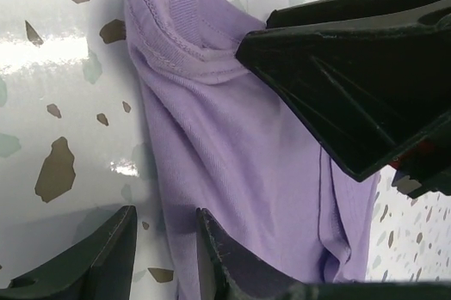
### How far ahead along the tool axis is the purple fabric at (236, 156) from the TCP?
0.033 m

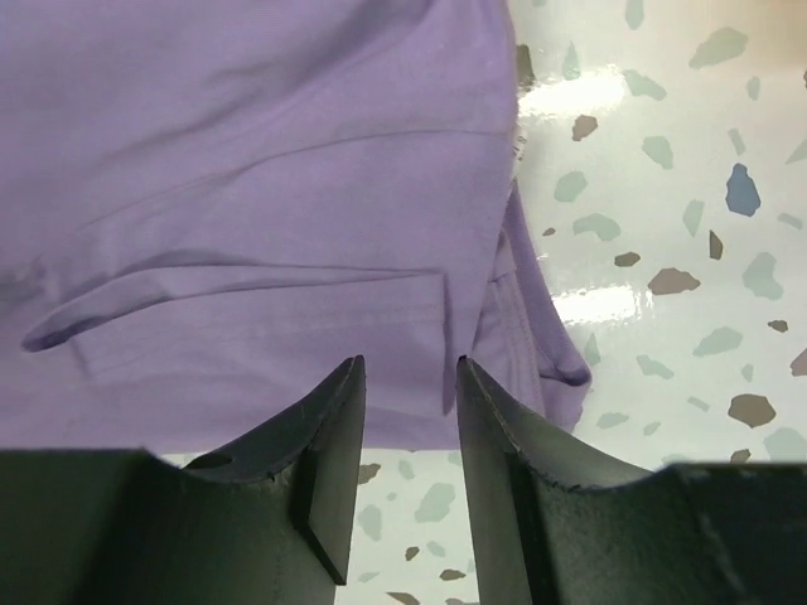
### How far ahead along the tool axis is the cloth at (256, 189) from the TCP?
0.091 m

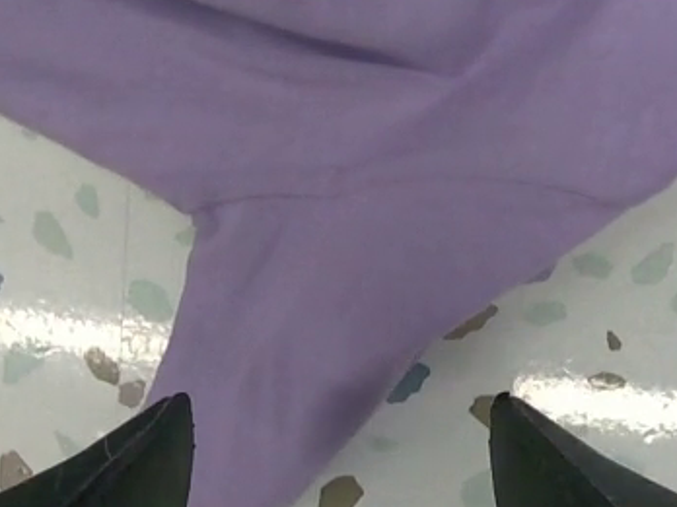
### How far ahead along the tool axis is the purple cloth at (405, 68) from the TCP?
0.107 m

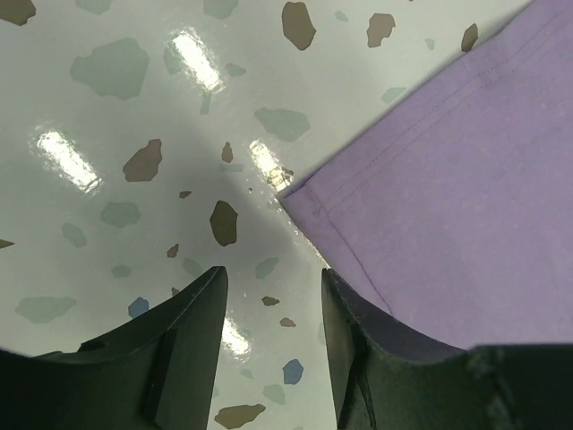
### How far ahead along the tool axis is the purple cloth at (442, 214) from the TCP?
0.048 m

